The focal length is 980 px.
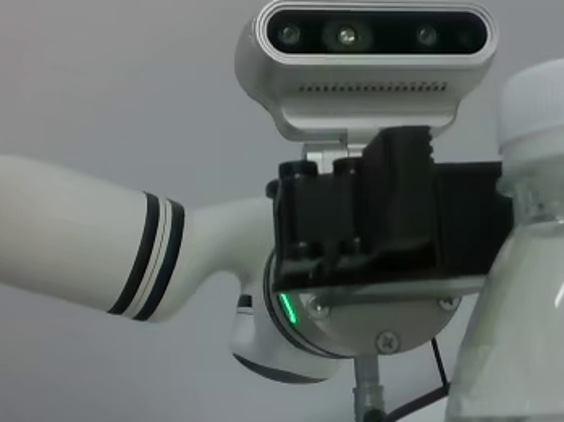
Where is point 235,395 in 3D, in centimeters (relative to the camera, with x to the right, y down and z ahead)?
(-3.7, 14.7, 78.2)

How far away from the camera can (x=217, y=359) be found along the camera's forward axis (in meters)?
0.775

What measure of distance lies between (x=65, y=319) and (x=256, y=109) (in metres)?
0.215

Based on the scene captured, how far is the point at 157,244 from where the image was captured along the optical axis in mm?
434

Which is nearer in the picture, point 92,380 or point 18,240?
point 18,240

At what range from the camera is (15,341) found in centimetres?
75.8

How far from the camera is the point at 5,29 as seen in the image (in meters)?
0.720

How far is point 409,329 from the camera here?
353mm

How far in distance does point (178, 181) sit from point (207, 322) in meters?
0.113

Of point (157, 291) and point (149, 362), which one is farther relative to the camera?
point (149, 362)

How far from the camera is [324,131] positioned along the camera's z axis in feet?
1.065

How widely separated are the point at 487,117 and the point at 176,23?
243 mm

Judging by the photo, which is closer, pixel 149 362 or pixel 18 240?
pixel 18 240

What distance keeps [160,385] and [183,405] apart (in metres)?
0.024

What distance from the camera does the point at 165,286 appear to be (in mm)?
438

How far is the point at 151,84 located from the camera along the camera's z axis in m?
0.735

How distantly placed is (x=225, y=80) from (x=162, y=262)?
1.070 feet

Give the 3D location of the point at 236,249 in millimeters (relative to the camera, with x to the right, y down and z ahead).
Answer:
(-21, 18, 450)

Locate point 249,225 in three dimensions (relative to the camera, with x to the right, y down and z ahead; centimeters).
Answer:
(-1.5, 0.7, 45.2)

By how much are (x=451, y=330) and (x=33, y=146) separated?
1.171ft

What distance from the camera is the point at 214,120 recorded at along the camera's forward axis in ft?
2.435
